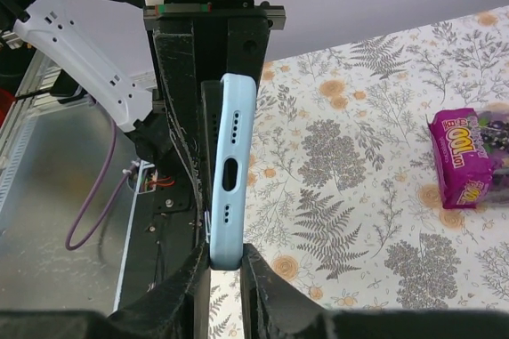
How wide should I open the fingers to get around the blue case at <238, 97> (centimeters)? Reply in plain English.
The real-world width of the blue case at <238, 97> is close to 1.1 centimetres.

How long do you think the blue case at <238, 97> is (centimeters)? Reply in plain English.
Judging from the image, the blue case at <238, 97> is about 7.0 centimetres long.

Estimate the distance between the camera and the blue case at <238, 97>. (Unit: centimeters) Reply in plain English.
The picture puts the blue case at <238, 97> at a depth of 12.0 centimetres.

